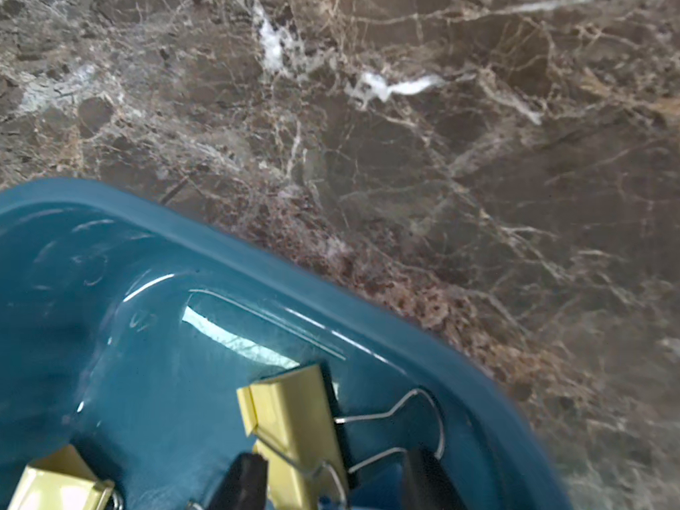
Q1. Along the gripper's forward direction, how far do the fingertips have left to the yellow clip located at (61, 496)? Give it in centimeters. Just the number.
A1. 3.0

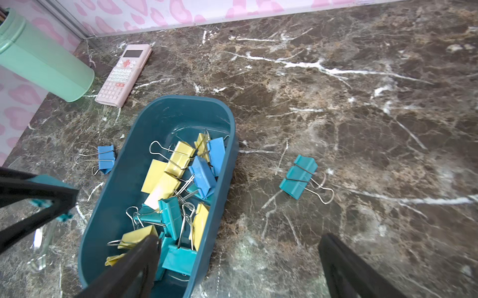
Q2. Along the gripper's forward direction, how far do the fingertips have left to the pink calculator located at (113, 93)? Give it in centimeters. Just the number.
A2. 32.5

